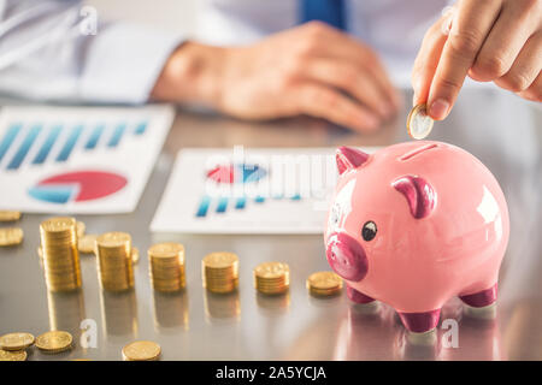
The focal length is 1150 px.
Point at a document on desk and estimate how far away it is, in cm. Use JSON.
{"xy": [247, 190], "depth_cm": 88.2}
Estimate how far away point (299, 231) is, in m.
0.82
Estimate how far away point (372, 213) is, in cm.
67.4
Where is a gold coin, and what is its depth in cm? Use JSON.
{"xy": [141, 351], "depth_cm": 68.7}
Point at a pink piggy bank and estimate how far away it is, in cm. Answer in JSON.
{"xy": [416, 230], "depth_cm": 66.9}
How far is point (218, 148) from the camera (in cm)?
96.8
